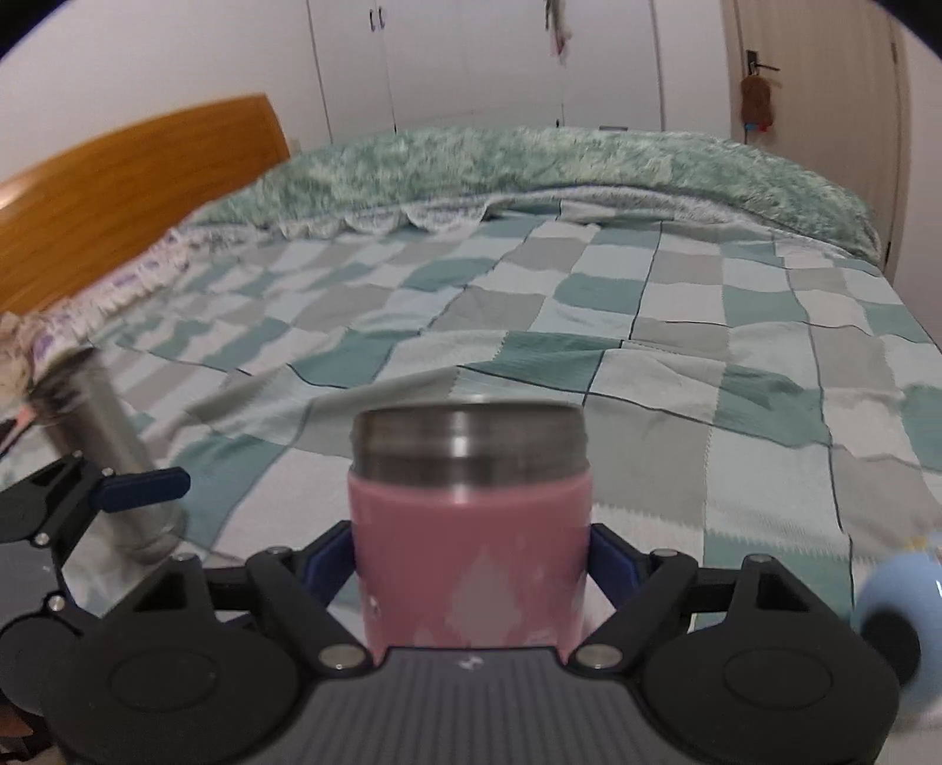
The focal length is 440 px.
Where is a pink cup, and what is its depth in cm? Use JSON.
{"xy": [472, 500], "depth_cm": 9.8}
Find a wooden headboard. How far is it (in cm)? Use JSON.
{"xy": [171, 160], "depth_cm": 115.0}
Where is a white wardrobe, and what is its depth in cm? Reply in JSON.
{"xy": [400, 65], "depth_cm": 161.8}
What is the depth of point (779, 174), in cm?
60.0
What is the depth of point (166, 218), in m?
1.21
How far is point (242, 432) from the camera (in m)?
0.34
